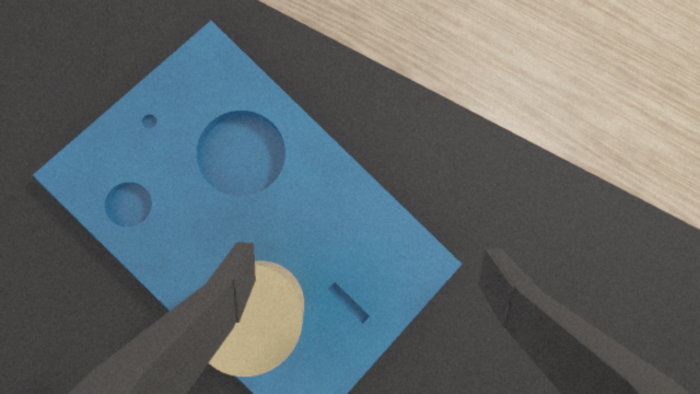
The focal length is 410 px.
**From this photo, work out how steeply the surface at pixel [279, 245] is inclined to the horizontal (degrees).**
about 0 deg

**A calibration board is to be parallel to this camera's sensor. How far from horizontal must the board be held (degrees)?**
about 9 deg

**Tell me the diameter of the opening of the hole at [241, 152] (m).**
about 0.05 meters

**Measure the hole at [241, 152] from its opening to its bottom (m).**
about 0.01 meters

